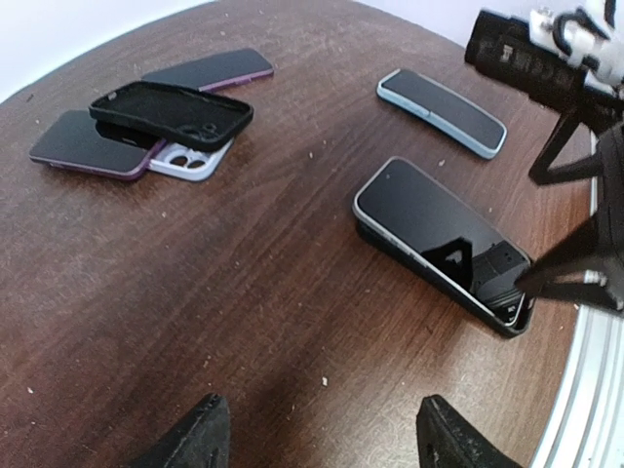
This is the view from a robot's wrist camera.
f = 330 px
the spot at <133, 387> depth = 15.9 cm.
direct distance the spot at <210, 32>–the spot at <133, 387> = 46.5 cm.
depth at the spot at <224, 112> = 26.6 cm.
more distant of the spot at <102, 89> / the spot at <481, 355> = The spot at <102, 89>.
